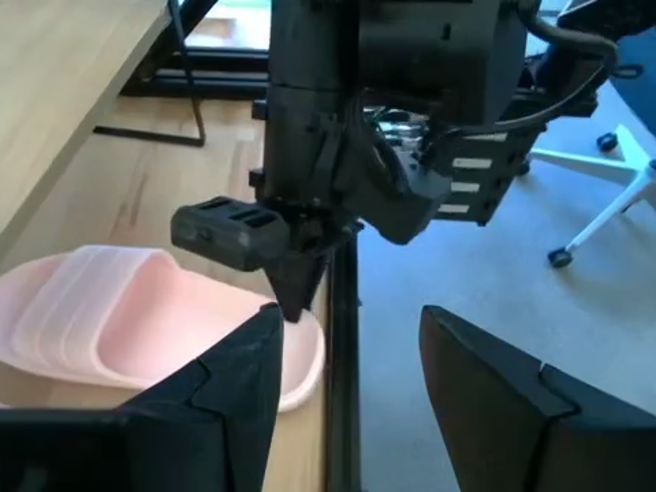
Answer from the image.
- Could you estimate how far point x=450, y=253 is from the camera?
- 139.2cm
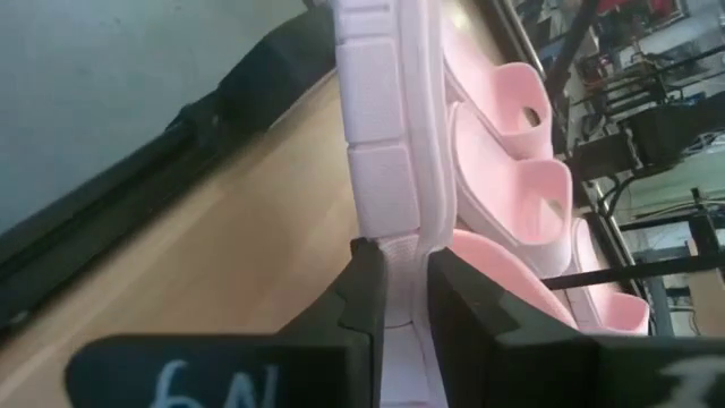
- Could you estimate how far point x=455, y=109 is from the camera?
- 27.7cm
